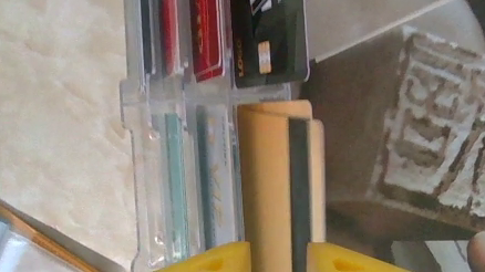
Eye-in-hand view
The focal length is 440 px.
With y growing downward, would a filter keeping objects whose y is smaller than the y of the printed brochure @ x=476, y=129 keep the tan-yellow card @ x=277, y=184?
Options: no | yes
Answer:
no
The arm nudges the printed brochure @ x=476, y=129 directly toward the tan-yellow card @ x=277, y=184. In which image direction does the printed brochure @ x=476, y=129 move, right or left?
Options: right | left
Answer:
left
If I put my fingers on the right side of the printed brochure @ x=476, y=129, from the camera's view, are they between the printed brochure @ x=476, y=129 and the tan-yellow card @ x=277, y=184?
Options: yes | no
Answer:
no
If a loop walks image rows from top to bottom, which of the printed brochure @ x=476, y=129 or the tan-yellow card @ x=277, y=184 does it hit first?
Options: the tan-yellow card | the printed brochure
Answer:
the printed brochure
